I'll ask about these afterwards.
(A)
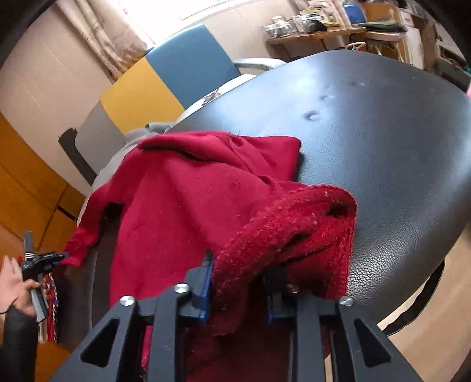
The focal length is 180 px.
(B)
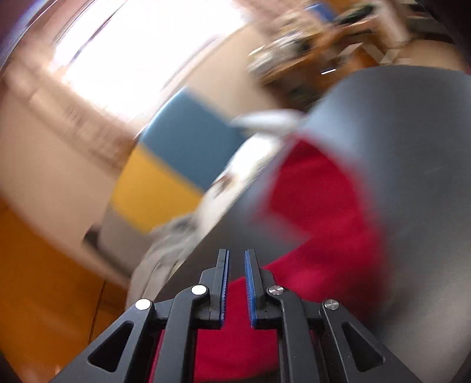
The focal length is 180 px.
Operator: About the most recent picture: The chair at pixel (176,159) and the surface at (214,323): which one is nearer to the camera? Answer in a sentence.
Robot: Depth-wise, of the chair at pixel (176,159) and the surface at (214,323), the nearer is the surface at (214,323).
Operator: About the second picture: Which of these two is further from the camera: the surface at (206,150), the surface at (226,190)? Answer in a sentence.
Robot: Comparing the surface at (226,190) and the surface at (206,150), the more distant object is the surface at (206,150).
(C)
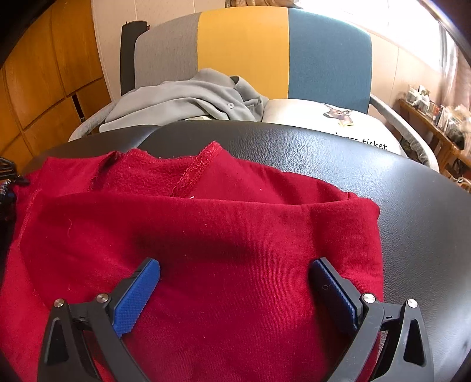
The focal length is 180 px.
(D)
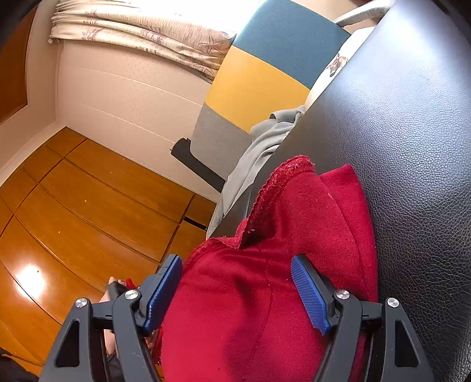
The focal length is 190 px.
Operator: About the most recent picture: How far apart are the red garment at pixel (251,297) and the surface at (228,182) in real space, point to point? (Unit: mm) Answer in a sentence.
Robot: The estimated distance from the surface at (228,182) to the red garment at pixel (251,297) is 929 millimeters.
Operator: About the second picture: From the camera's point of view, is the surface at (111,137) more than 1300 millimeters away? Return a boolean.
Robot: False
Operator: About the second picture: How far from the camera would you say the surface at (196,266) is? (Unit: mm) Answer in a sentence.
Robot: Judging by eye, the surface at (196,266) is 433 millimeters from the camera.
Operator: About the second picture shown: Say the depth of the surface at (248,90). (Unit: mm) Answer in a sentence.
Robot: The range from the camera to the surface at (248,90) is 1034 millimeters.
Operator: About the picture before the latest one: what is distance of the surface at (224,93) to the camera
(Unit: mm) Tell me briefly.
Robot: The surface at (224,93) sits 528 millimeters from the camera.
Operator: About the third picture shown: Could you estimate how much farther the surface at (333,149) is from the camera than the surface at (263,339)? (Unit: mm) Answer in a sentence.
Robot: The depth of the surface at (333,149) exceeds that of the surface at (263,339) by 132 millimeters.
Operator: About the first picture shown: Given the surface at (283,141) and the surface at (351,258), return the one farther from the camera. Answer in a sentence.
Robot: Depth comparison of the surface at (283,141) and the surface at (351,258): the farther is the surface at (283,141).
